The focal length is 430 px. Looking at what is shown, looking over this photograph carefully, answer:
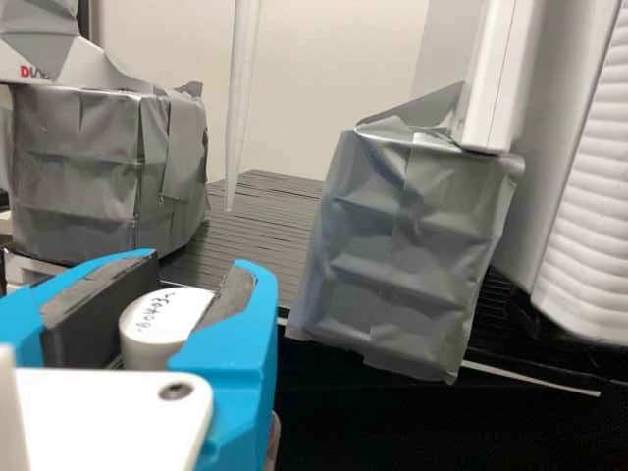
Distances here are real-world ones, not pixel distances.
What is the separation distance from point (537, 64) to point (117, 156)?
249 millimetres

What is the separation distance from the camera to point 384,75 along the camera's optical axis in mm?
703

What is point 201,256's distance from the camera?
0.332 metres

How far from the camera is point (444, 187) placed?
0.656ft

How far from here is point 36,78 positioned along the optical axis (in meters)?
0.264

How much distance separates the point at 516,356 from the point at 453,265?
0.282ft

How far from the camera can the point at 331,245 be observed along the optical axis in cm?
22.1

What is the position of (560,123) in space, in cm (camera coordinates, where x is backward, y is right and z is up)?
(-21.3, 12.2, 5.6)

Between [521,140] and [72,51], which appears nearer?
[521,140]

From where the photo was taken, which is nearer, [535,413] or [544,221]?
[544,221]

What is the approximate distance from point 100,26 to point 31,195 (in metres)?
0.668

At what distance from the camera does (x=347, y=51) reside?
0.707 m

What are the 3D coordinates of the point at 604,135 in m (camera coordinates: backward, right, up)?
(-0.183, 0.123, 0.042)

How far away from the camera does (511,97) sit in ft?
0.596

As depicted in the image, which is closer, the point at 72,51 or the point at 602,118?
the point at 602,118

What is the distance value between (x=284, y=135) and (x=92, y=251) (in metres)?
0.528

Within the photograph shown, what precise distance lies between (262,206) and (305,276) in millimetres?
290

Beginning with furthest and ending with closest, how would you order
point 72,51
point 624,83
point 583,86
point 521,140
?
1. point 72,51
2. point 521,140
3. point 583,86
4. point 624,83

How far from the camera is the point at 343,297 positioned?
22.8 centimetres

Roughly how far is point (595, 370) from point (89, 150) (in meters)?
0.323

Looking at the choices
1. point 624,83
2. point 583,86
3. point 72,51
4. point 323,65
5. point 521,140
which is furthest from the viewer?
point 323,65

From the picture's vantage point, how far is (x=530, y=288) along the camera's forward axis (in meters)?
0.222

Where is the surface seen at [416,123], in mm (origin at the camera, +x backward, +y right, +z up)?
(-260, 62, 69)
